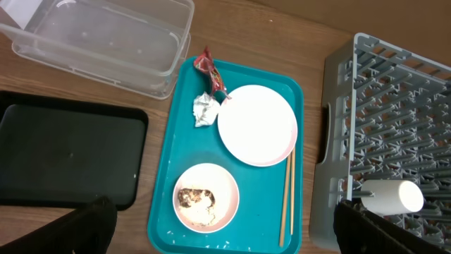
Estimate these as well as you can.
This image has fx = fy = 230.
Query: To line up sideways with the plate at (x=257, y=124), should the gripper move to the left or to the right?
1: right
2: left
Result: 1
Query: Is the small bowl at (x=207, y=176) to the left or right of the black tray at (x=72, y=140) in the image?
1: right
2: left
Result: 1
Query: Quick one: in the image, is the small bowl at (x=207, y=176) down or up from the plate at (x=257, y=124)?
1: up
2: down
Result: 2
